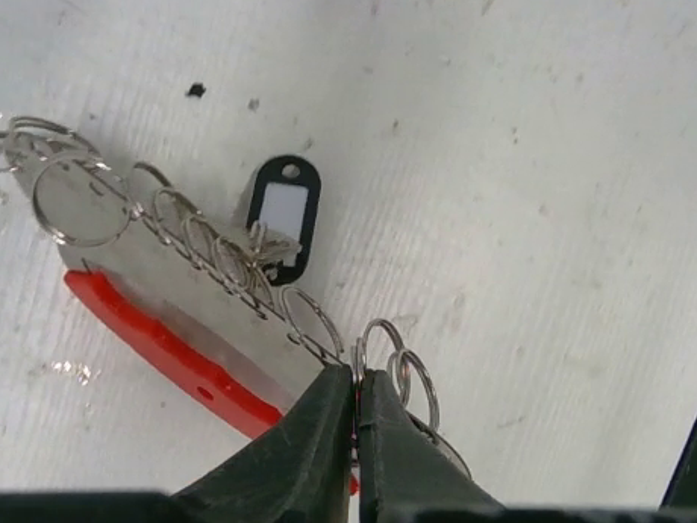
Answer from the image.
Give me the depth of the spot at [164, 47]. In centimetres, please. 22.1 centimetres
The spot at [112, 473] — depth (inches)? 9.2 inches
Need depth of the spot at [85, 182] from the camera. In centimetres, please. 21.6 centimetres
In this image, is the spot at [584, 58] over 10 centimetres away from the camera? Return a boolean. true
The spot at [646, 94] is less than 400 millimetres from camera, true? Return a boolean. true
